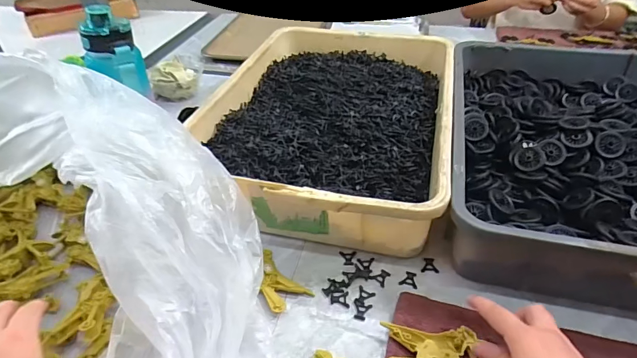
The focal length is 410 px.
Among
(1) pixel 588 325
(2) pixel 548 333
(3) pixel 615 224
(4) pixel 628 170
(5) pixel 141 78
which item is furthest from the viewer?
(5) pixel 141 78

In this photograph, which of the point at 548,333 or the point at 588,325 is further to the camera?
the point at 588,325

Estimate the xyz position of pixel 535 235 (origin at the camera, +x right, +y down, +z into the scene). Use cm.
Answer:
(21.2, 5.5, 40.2)

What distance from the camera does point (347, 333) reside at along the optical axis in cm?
42.3

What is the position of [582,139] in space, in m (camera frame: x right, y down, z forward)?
(0.357, -0.054, 0.556)

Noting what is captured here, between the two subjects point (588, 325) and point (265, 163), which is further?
point (265, 163)

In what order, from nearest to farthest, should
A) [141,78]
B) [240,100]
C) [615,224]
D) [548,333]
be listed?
[548,333] → [615,224] → [141,78] → [240,100]

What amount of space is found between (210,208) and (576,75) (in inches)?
28.81

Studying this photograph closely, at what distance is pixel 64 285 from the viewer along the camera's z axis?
1.548 feet

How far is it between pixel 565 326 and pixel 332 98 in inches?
17.39

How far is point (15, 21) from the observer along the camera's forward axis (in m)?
1.189

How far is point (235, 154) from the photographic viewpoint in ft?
1.859

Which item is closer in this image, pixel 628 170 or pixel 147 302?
pixel 147 302

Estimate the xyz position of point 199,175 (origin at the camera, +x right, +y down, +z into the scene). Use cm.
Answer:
(-11.4, -0.4, 39.4)

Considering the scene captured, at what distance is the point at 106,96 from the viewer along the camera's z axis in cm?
42.8

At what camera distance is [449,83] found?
25.40 inches

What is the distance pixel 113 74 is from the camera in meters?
0.585

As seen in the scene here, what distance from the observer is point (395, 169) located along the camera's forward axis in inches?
22.50

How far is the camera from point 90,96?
1.392 ft

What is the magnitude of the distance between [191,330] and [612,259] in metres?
0.403

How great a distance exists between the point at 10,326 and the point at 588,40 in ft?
3.892

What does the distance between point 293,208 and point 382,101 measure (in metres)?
0.277

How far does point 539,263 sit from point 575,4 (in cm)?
81.6
